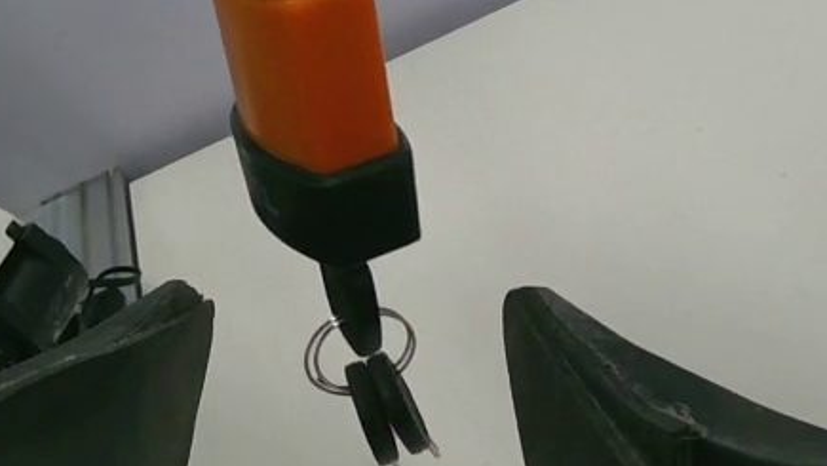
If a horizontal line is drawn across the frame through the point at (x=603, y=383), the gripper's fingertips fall above it.
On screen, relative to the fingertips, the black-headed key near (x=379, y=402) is lower.
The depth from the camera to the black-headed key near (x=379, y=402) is 151mm.
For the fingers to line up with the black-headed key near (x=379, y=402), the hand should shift 5mm to the right.
